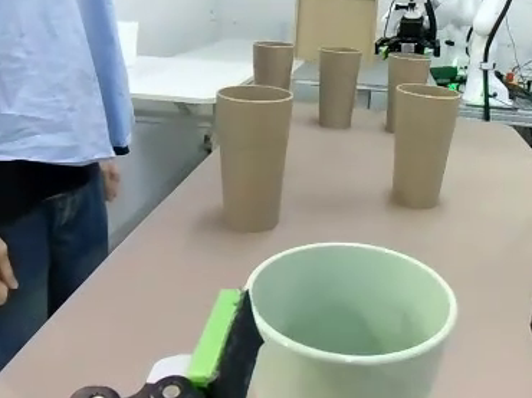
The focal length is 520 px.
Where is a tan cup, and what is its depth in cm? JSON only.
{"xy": [250, 112], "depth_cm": 54.4}
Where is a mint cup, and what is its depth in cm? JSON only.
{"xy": [357, 318], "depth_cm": 25.4}
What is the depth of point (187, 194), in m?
0.679
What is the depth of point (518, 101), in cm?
238.9
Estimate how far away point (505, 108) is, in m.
2.225
